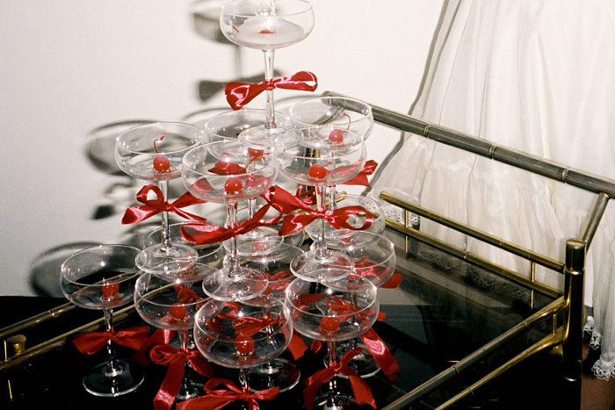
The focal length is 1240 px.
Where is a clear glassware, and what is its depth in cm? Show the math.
Location: (229, 188)
Edge pixels: (224, 140), (238, 298)
Apparent span = √((238 - 224)² + (298 - 140)²) = 159 px
Real span ≈ 14.8 cm
Distance = focal length × real span / apparent span = 1240 × 14.8 / 159 = 115.4 cm
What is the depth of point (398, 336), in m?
1.260
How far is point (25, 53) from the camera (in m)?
1.488
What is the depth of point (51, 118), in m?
1.536
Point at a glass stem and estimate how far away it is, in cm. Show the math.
Location: (269, 92)
Edge pixels: (268, 50), (270, 129)
Apparent span = √((270 - 268)² + (129 - 50)²) = 79 px
Real span ≈ 8.0 cm
Distance = focal length × real span / apparent span = 1240 × 8.0 / 79 = 125.6 cm
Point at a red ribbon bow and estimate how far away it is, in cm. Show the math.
Location: (311, 213)
Edge pixels: (265, 199), (371, 222)
Apparent span = √((371 - 265)² + (222 - 199)²) = 108 px
Real span ≈ 10.5 cm
Distance = focal length × real span / apparent span = 1240 × 10.5 / 108 = 120.6 cm
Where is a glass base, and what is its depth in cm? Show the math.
Location: (271, 137)
Edge pixels: (238, 137), (302, 137)
Apparent span = 302 - 238 = 64 px
Real span ≈ 6.5 cm
Distance = focal length × real span / apparent span = 1240 × 6.5 / 64 = 125.9 cm
